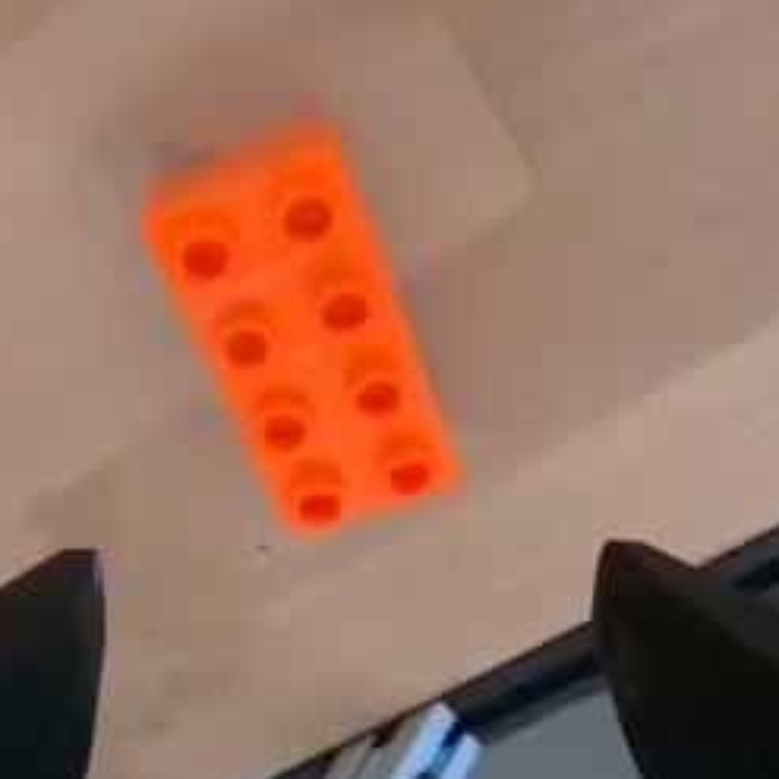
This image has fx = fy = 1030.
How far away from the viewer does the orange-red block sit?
around 6.5 inches
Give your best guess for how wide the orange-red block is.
around 1.2 inches
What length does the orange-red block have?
around 2.7 inches
